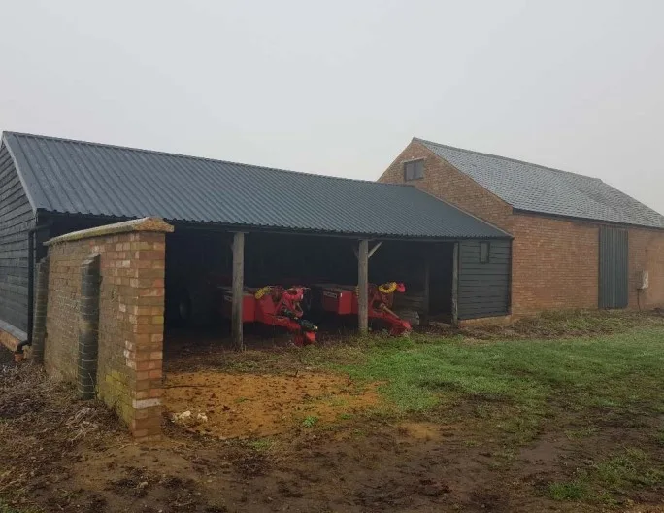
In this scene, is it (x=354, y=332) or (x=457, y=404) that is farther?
(x=354, y=332)

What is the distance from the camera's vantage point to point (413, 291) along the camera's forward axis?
1648cm

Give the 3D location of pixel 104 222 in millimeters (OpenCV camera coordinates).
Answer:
(-4383, -645, 9867)

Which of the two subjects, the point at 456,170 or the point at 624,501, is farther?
the point at 456,170

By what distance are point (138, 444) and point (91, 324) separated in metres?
1.81

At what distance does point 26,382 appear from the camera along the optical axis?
294 inches

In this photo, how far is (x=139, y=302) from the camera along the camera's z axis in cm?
494

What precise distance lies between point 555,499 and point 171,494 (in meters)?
2.98

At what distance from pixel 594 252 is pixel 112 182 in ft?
54.8

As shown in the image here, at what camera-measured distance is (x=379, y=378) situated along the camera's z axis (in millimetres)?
8461

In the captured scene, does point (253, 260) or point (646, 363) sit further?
point (253, 260)

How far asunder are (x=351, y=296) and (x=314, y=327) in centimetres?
200

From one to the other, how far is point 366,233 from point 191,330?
5128mm

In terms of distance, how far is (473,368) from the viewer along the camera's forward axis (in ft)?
29.8

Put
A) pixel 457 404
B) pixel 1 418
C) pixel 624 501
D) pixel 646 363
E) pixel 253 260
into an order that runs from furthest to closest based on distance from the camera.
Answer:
pixel 253 260
pixel 646 363
pixel 457 404
pixel 1 418
pixel 624 501

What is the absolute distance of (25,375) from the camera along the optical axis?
314 inches

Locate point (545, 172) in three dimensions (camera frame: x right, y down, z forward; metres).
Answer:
(10.00, -3.94, 24.05)

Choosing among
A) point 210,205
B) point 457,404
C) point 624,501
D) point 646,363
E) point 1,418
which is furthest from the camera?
point 210,205

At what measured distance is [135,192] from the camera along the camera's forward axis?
36.2 feet

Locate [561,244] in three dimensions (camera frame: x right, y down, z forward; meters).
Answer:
(8.04, -0.43, 17.95)

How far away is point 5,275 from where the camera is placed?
1194 cm

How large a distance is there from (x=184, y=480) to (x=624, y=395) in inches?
249

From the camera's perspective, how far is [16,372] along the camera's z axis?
8.23 m
